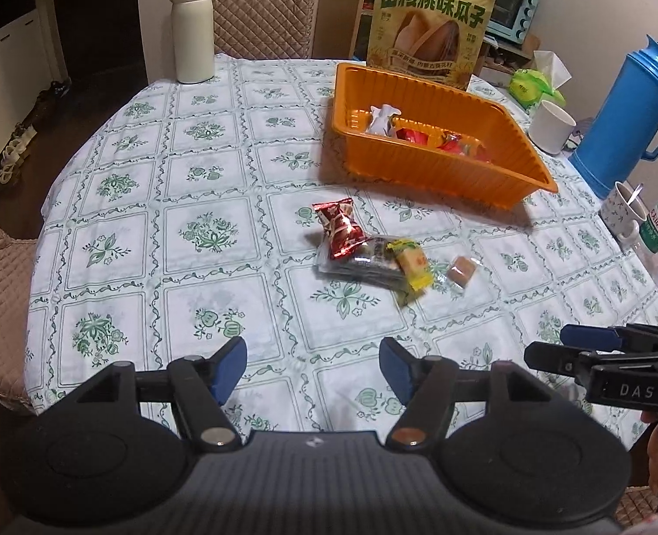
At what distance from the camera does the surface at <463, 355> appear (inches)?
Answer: 9.8 in.
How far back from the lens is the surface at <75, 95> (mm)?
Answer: Somewhere near 1738 mm.
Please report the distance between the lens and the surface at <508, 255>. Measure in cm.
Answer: Approximately 32.4 cm.
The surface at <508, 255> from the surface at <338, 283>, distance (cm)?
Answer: My estimate is 20.1 cm.
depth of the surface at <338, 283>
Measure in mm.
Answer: Estimated at 270 mm.
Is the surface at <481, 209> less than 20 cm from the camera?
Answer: nope
